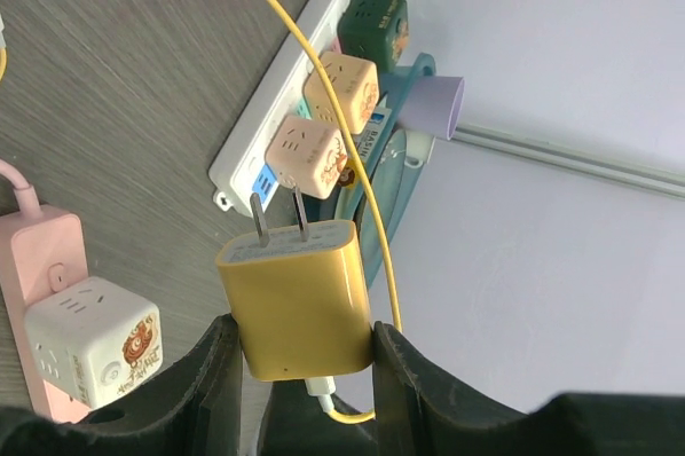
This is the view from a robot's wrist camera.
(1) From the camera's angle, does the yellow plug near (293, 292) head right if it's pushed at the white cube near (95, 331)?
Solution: No.
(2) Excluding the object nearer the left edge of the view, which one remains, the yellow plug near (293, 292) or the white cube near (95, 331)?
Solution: The yellow plug.
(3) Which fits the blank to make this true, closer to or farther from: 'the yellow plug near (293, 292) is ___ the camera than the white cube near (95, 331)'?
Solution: Closer to.
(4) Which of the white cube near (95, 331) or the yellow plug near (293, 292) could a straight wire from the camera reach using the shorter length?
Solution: The yellow plug.
